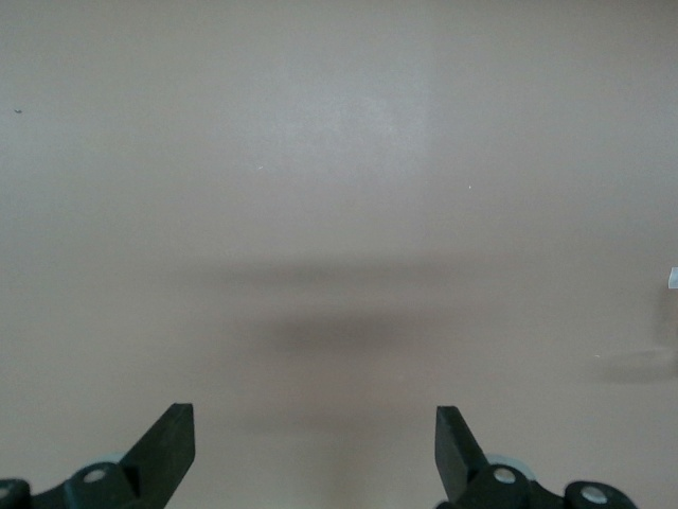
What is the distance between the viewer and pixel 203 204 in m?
0.54

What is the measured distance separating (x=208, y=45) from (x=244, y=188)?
0.18m

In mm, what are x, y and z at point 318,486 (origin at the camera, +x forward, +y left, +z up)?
(631, 37, -351)

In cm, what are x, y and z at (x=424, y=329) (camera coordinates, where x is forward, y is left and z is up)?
(58.0, -11.6, -9.9)

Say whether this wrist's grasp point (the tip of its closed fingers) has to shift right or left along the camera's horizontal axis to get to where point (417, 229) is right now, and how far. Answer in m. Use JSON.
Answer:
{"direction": "right", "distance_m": 0.112}

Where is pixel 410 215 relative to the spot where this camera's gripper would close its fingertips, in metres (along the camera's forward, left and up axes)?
(0.384, -0.101, 0.120)

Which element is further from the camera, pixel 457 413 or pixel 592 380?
pixel 592 380

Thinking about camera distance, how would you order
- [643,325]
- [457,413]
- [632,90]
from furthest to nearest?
[643,325] > [632,90] > [457,413]

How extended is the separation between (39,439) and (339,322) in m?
0.49

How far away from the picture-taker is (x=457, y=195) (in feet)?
1.78

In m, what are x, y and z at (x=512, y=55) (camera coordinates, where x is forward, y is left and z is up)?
(0.509, -0.212, 0.254)

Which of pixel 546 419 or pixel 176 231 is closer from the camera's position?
pixel 176 231

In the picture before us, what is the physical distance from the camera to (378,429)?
0.61 metres

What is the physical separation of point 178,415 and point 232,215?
1.408 ft

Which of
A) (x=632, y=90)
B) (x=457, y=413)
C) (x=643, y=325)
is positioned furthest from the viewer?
(x=643, y=325)

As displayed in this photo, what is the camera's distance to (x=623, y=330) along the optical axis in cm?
58.2

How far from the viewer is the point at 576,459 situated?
2.044 ft

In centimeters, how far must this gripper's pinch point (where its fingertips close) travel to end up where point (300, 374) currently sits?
44.4

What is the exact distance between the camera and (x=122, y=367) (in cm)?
59.0

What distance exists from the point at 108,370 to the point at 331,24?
1.842 ft

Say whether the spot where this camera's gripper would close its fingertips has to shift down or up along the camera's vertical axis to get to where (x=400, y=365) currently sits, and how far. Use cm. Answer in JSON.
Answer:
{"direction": "down", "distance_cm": 9.1}

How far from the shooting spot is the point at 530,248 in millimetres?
558

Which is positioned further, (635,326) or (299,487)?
(299,487)

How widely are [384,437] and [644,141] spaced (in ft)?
1.78

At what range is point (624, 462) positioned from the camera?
62.4 centimetres

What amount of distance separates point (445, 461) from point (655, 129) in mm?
587

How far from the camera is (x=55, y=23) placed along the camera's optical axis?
1.636 ft
